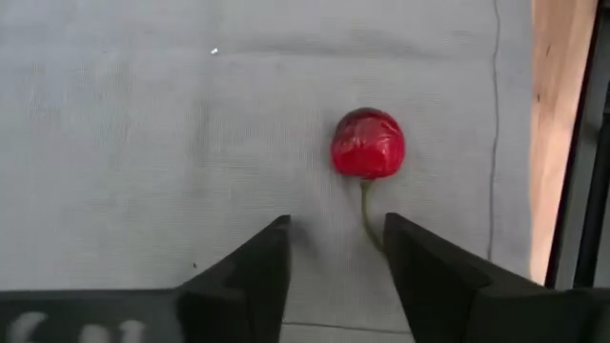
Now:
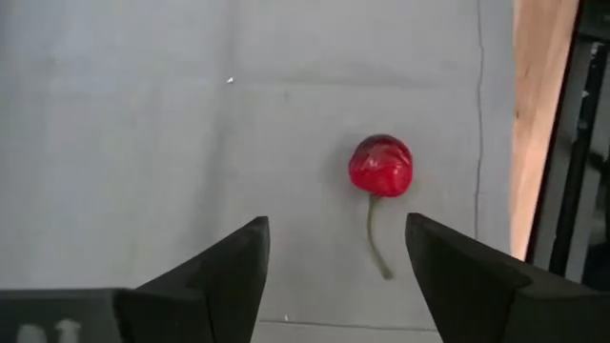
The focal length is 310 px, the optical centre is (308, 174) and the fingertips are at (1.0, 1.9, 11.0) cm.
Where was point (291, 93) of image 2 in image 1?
[282, 65]
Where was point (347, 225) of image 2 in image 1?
[339, 213]
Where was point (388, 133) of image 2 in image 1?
[376, 107]
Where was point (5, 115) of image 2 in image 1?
out of view
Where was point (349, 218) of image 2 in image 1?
[340, 206]
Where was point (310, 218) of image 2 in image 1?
[299, 207]
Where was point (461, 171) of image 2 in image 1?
[475, 154]
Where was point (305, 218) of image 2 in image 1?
[294, 207]
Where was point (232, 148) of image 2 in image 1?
[214, 126]
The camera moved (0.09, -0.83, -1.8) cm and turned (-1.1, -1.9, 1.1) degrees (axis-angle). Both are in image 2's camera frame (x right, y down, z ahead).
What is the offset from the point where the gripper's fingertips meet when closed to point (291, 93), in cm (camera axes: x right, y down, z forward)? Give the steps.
Match in image 1: (282, 65)
Lens distortion: small
With the camera's turn undone = (282, 65) rotated by (1.1, 1.9, -1.1) degrees = (290, 59)
Shift in y = 59 − 93 = -34 px
Pixels from centre = 59 − 174 = -115 px
Depth = (focal length × move down − pixels from centre × move ahead) / shift = (310 × (-0.83) − (-115) × (-1.8)) / (-34) = (-257.3 − 207) / (-34) = -464.3 / (-34) = 13.7 cm
Right of the camera = (x − centre x) × depth / focal length = (291 − 308) × 13.7 / 310 = -0.8 cm
Down from the camera = (y − centre y) × depth / focal length = (93 − 174) × 13.7 / 310 = -3.6 cm
From the fingertips = (right, down, depth) − fingertips = (-0.8, -3.6, 13.7) − (1.0, 1.9, 11.0) = (-1.8, -5.5, 2.7) cm
Between the fingers? no
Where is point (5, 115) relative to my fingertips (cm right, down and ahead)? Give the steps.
Match in image 1: out of view, so can't triangulate
Estimated depth ≈ 14.2 cm
Right of the camera ≈ -14.1 cm
Down from the camera ≈ -2.7 cm
From the fingertips = (right, down, depth) − fingertips = (-14.1, -2.7, 14.2) − (1.0, 1.9, 11.0) = (-15.1, -4.6, 3.2) cm
Between the fingers? no
